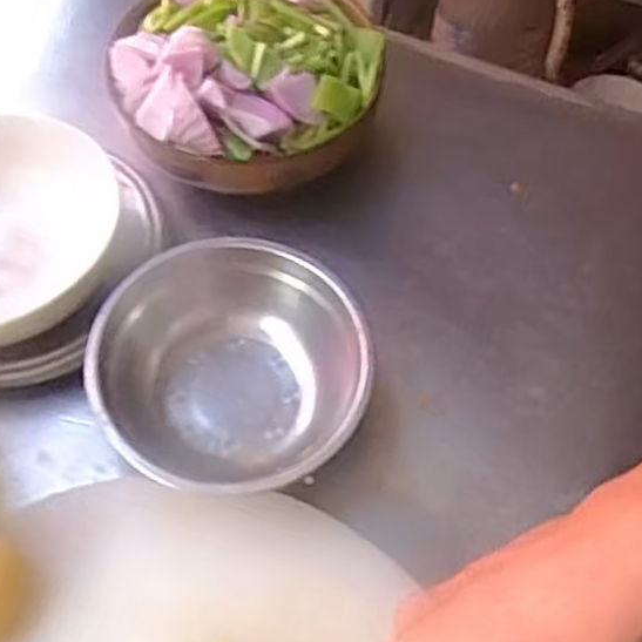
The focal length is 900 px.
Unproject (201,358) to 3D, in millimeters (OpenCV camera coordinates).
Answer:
(-81, 25, 609)

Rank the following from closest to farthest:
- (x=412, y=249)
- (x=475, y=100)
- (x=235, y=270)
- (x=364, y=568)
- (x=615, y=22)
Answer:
(x=364, y=568) → (x=235, y=270) → (x=412, y=249) → (x=475, y=100) → (x=615, y=22)

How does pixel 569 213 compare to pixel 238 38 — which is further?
pixel 569 213

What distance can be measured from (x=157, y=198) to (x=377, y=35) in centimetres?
20.8

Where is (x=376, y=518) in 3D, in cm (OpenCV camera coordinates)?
(3.3, 11.9, 54.8)

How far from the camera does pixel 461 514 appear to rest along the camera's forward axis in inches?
21.77

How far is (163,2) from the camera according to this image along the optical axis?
0.666 m

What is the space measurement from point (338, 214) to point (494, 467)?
8.48 inches

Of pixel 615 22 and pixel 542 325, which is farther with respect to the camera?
pixel 615 22

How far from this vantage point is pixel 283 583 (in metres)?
0.520

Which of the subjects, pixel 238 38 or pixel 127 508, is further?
pixel 238 38

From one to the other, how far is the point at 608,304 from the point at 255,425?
263 mm

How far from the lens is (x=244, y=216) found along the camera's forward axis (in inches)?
25.82

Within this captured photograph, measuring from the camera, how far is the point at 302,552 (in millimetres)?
531

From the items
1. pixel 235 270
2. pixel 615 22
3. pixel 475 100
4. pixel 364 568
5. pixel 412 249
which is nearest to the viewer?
pixel 364 568

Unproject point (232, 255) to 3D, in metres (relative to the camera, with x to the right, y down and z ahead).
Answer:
(-0.058, -0.043, 0.585)

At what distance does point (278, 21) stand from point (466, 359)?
0.904 feet

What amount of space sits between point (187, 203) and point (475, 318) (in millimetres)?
223

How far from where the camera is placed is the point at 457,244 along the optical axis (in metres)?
0.664

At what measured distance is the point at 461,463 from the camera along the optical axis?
1.876 feet

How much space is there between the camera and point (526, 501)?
22.00 inches

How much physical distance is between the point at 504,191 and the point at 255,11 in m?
0.233

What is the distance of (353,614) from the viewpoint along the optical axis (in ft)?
1.670
